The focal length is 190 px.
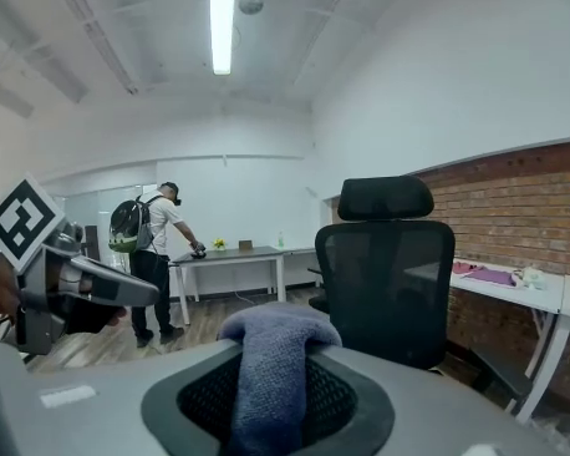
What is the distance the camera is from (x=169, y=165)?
7.787ft

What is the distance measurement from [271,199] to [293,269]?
1119 mm

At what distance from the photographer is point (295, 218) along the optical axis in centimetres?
285.3

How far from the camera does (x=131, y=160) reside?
7.244 feet

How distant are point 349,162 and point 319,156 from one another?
781 mm

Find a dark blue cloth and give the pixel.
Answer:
(274, 359)

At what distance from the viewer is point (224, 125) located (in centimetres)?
257.5

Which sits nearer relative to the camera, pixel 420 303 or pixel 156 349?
pixel 420 303

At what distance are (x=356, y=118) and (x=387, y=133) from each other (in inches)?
21.24

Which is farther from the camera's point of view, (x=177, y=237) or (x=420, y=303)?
(x=177, y=237)

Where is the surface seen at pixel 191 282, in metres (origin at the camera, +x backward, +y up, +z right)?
(-2.448, -0.766, -1.358)

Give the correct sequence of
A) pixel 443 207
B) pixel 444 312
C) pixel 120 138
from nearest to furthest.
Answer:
pixel 444 312, pixel 443 207, pixel 120 138

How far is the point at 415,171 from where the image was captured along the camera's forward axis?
1.338 metres

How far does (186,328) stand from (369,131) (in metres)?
2.829

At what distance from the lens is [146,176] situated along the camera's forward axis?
2.386 metres

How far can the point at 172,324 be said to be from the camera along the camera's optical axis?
5.714 ft

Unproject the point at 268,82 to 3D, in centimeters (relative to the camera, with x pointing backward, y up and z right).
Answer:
(-246.9, 216.5, -22.1)

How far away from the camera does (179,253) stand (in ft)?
7.821
